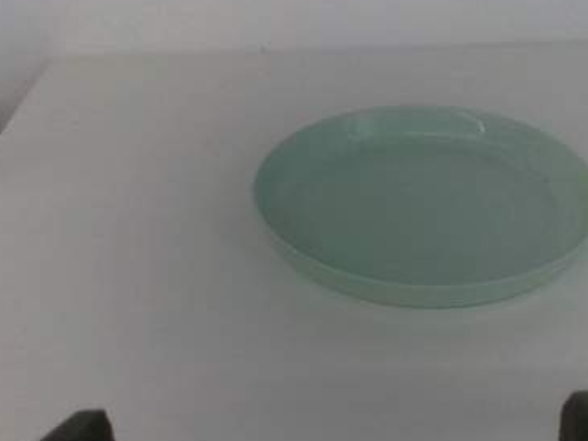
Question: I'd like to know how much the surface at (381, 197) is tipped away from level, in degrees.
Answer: 0

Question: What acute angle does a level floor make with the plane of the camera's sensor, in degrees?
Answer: 56

